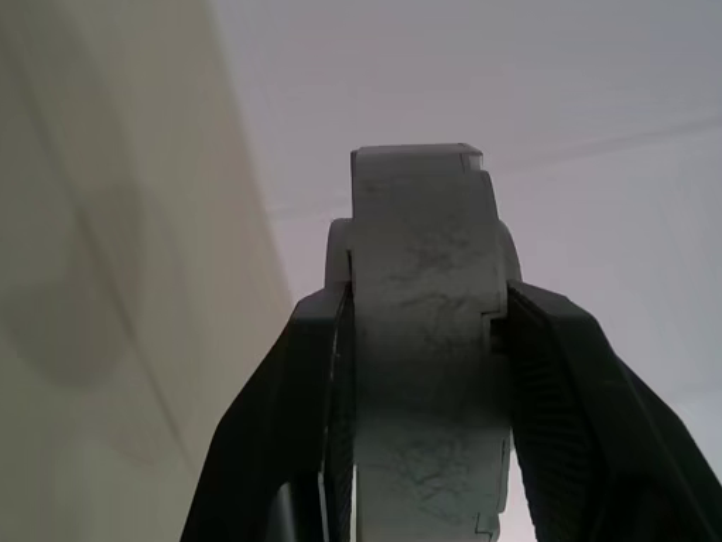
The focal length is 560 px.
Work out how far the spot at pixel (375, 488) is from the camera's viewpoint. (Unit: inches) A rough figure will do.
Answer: Around 4 in.
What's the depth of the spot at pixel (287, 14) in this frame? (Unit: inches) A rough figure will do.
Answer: Around 19 in.
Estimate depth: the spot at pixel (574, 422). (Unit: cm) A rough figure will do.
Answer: Around 6 cm.
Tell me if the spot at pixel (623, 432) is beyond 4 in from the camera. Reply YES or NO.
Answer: NO.
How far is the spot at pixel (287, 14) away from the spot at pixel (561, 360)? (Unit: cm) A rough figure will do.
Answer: Around 50 cm.
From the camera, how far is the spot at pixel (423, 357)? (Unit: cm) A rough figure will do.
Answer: Around 9 cm.
